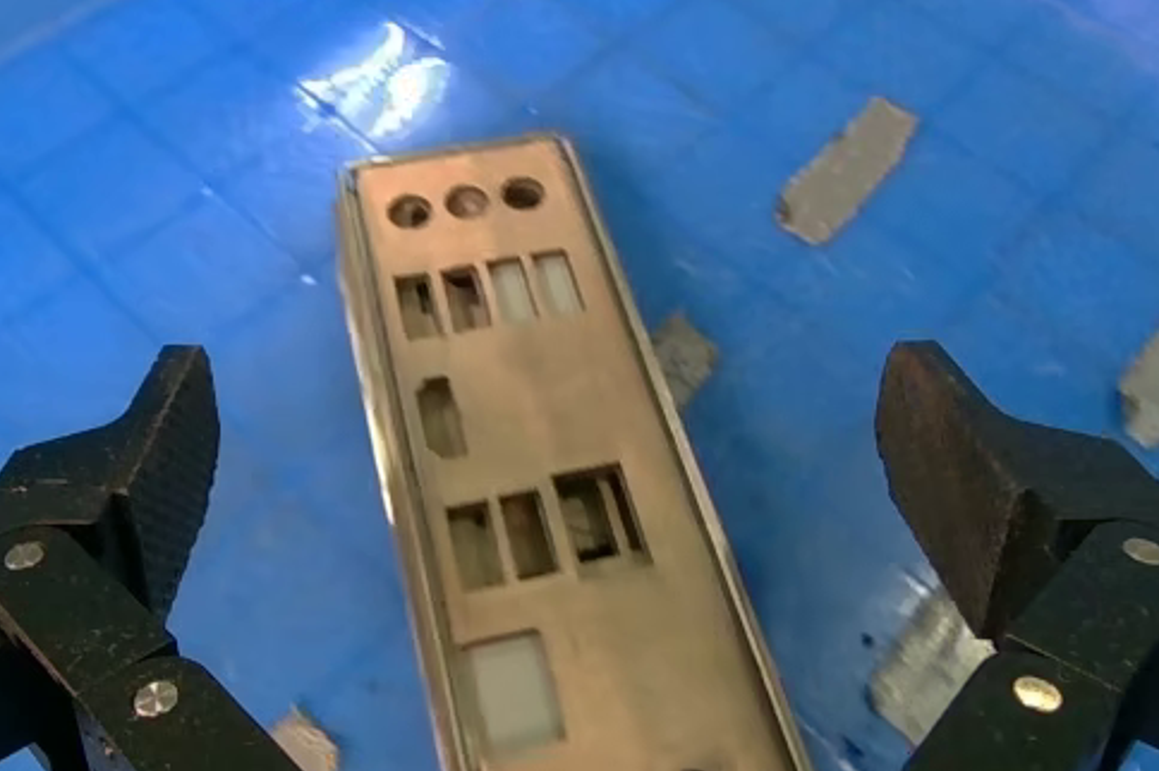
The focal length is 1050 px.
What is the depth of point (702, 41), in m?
0.237
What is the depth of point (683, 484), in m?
0.160
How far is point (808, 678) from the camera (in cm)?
15.9
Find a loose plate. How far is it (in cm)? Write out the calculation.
Position in the image: (542, 487)
Endpoints: (392, 525), (692, 461)
Span in the image = √((692 − 392)² + (525 − 461)²) = 307 px
Physical span ≈ 4.7 cm
Depth = focal length × physical span / span in the image = 1050 × 4.7 / 307 = 16.1 cm
